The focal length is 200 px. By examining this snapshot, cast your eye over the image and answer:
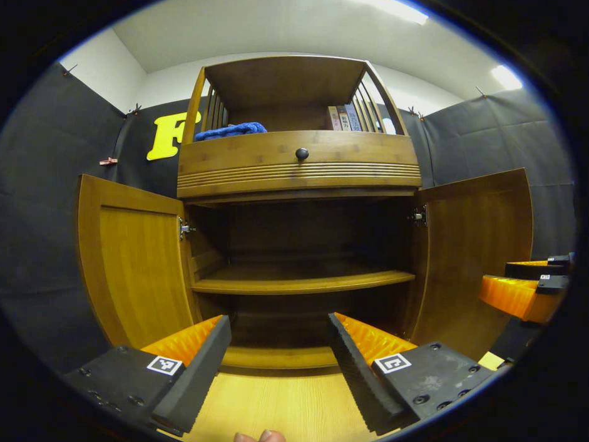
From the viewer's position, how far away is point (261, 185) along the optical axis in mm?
394

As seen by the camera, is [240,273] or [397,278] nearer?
[397,278]

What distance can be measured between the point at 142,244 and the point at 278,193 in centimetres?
27.6

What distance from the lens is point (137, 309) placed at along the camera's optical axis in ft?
0.619

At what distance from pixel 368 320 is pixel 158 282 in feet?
2.160

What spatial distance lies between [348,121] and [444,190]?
1.612ft

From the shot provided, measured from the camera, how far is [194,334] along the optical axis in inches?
3.95

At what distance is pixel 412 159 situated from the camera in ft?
1.301

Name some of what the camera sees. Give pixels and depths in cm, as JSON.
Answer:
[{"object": "wooden shoe cabinet", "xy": [299, 178], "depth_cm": 39.7}, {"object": "blue cloth", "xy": [230, 129], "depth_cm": 44.2}, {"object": "dark round knob", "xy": [302, 153], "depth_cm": 38.0}]

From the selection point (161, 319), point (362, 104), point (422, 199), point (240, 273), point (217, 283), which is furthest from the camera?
point (362, 104)

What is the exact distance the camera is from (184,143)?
1.362ft

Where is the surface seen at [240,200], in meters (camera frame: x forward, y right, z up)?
(0.403, -0.113, 0.049)

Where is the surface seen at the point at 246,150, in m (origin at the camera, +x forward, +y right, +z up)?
(0.398, -0.099, 0.173)

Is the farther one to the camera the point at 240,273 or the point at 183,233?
the point at 240,273

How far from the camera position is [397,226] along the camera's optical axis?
49.8 centimetres

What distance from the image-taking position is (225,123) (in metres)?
0.726

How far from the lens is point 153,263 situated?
258 millimetres

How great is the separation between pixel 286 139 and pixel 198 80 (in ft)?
1.420
